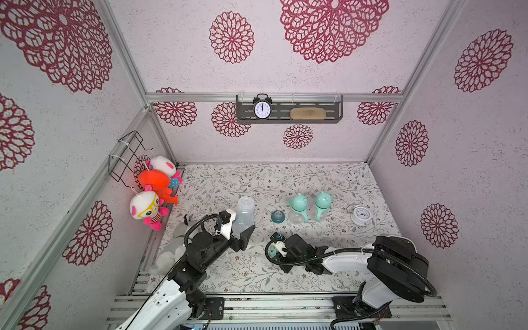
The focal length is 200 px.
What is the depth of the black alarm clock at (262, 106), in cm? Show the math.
Actual span ≈ 13.0 cm
Edges: (262, 92), (262, 120)
Span in pixels = 120 - 92 = 28 px
Depth = focal length × actual span / span in pixels = 200 × 13.0 / 28 = 92.9 cm
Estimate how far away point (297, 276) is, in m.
0.833
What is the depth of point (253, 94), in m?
0.923
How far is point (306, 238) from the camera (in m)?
0.946
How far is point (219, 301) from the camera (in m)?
0.766
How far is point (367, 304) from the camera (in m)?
0.633
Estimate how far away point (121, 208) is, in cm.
82.0
